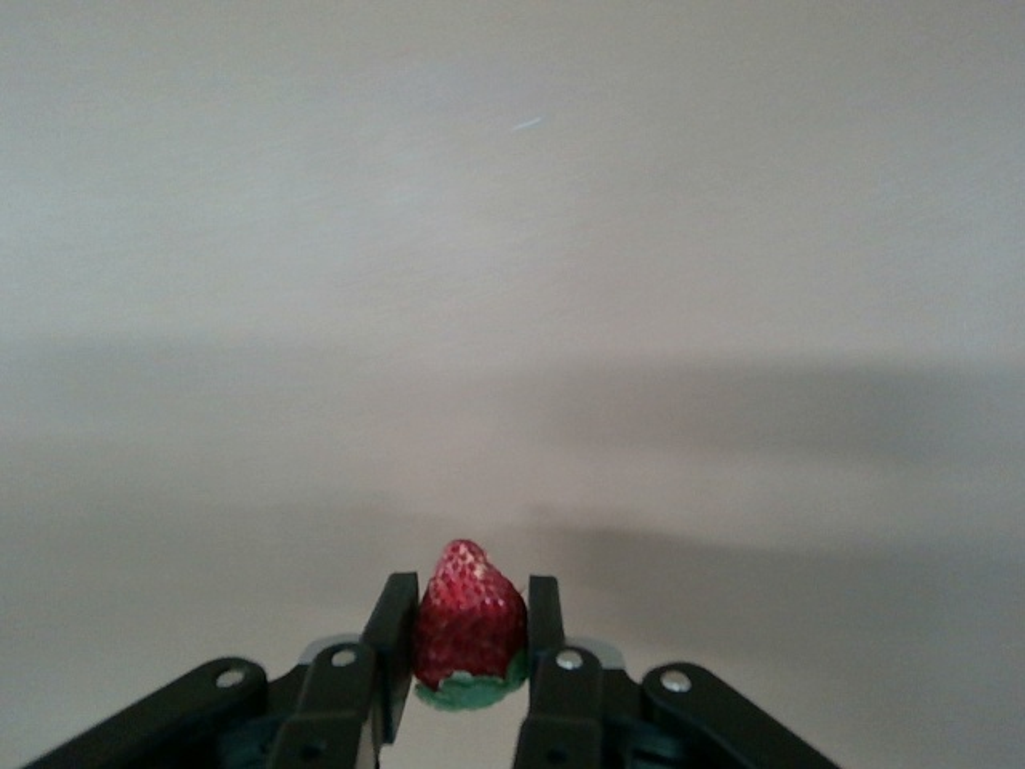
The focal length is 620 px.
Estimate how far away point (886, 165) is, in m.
0.19
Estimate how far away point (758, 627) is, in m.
0.22
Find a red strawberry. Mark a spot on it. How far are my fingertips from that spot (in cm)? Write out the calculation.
Where the fingertips would meet: pixel (475, 612), depth ~ 16.4 cm
Red strawberry: pixel (471, 620), depth ~ 13.4 cm
Forward = object depth - fingertip depth = 13.4 - 16.4 = -3.0 cm
Right of the fingertips ~ 0.1 cm
Down from the fingertips ~ -0.9 cm
Distance = sqrt(forward**2 + right**2 + down**2) = sqrt((-3.0)**2 + 0.1**2 + (-0.9)**2) = 3.1 cm
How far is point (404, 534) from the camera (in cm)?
23.6
